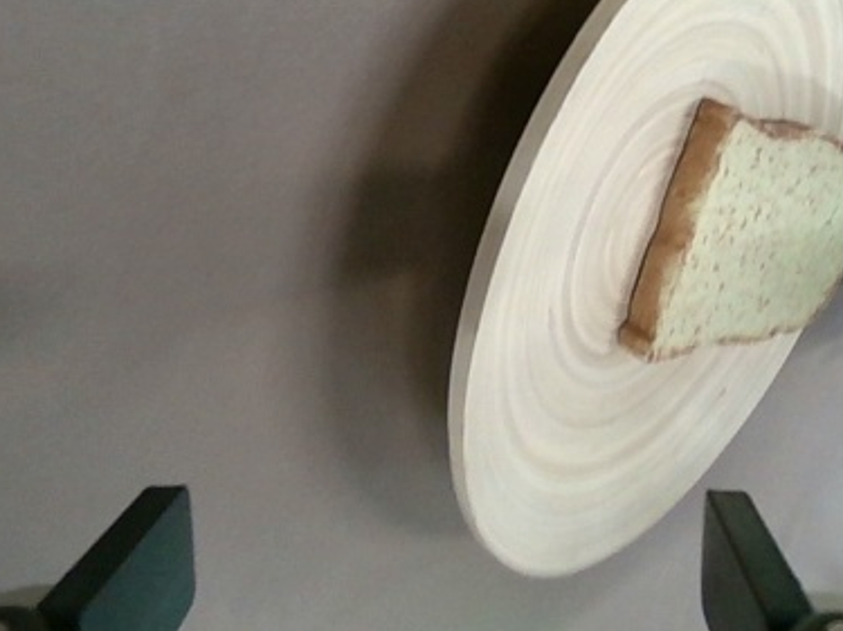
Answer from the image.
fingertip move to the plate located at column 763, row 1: 11.2 centimeters right, 12.9 centimeters up, 18.7 centimeters forward
